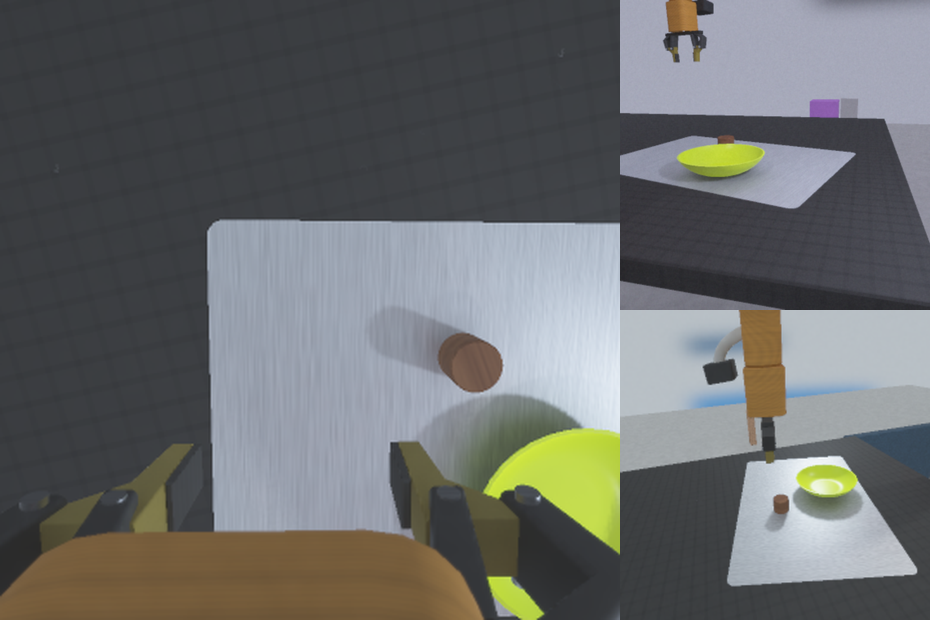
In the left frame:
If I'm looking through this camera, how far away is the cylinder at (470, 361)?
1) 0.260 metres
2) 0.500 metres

1

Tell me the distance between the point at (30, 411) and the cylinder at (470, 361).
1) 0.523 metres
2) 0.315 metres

2

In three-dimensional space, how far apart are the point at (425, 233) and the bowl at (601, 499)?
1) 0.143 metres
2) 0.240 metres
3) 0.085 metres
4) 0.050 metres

2

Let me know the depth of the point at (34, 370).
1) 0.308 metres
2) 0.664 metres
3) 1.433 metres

1

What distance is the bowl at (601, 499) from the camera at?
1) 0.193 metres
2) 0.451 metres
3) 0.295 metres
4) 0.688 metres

3

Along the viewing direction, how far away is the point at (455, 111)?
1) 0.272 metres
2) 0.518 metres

1

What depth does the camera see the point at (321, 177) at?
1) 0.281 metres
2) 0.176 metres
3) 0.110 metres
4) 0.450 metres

1

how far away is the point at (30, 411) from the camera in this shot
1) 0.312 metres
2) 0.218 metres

1

